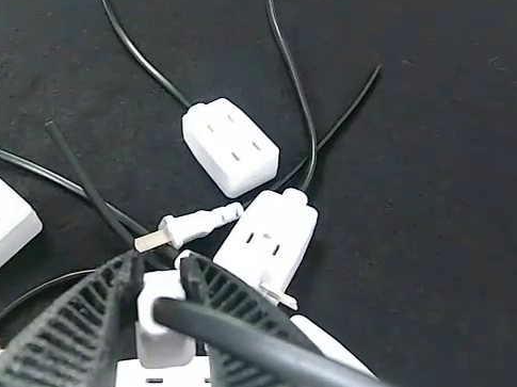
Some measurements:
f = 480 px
In the real world, how wide is the white plug near (233,150)? (Unit: centimeters)

3.3

What is the longest measurement of the white plug near (233,150)? (Unit: centimeters)

5.4

